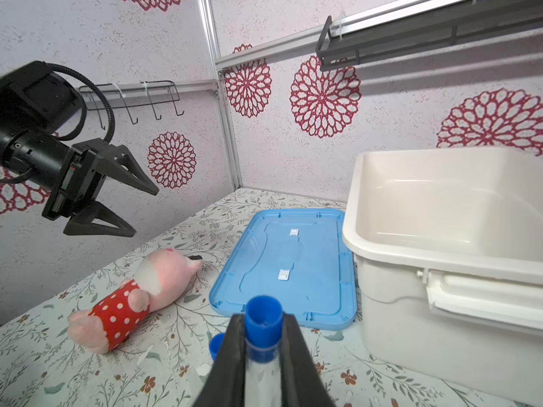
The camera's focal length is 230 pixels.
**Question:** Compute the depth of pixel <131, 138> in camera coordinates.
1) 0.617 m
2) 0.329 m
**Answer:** 1

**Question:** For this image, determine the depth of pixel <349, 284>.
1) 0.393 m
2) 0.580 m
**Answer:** 1

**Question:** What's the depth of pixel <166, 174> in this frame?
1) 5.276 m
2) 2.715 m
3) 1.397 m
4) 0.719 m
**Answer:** 4

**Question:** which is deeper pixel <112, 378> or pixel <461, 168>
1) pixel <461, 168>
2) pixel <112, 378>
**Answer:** 1

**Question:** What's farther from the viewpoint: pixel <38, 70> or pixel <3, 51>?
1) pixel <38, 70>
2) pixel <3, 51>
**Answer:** 2

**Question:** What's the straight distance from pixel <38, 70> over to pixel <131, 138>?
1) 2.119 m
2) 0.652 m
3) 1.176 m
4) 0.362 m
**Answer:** 4

